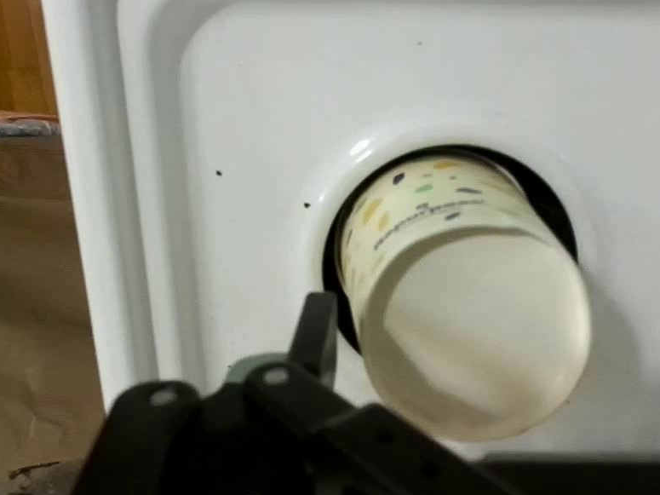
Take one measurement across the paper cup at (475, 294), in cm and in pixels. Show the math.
Actual span ~ 5.9 cm
Endpoints: (354, 329), (578, 265)
Apparent span = sqrt((578 - 354)**2 + (329 - 265)**2) = 233 px
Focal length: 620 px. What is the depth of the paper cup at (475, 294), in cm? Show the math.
Distance from the camera = focal length * actual span / apparent span = 620 * 5.9 / 233 = 15.7 cm
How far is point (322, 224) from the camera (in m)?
0.240
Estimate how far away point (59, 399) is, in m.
0.370
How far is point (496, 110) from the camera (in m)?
0.229
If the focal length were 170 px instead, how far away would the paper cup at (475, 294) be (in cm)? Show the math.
Distance from the camera = focal length * actual span / apparent span = 170 * 5.9 / 233 = 4.3 cm
